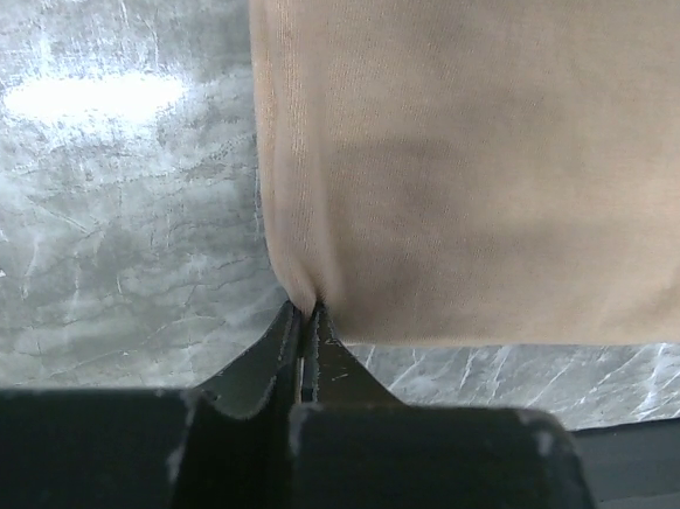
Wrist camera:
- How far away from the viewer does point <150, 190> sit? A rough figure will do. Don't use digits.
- Five inches.
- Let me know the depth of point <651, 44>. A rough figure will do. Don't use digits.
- Four inches.
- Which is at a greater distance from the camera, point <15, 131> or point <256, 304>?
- Point <256, 304>.
